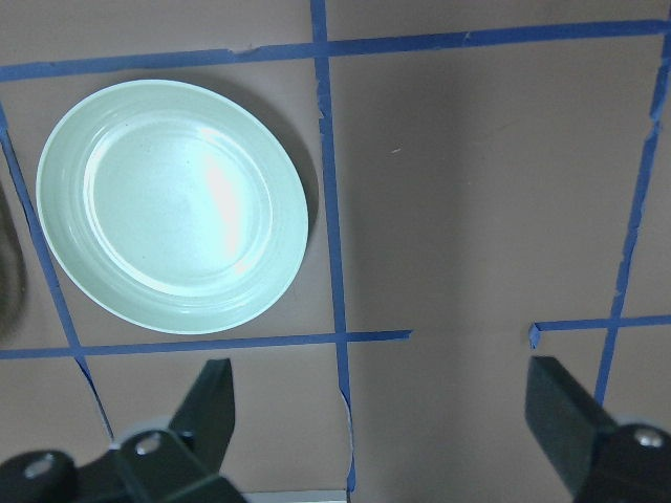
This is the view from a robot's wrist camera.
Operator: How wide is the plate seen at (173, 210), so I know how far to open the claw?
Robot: ~196 millimetres
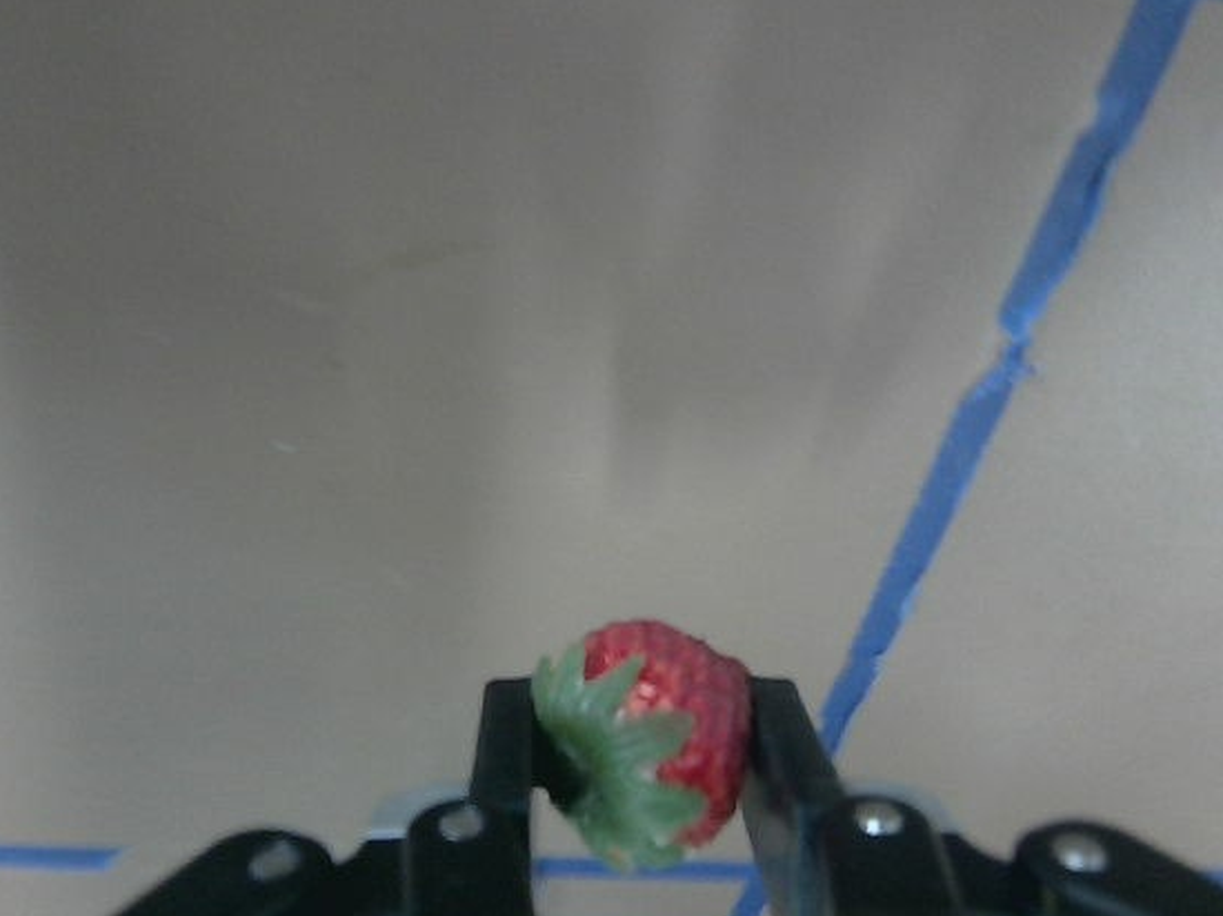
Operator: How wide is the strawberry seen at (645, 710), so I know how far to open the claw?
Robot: ~26 millimetres
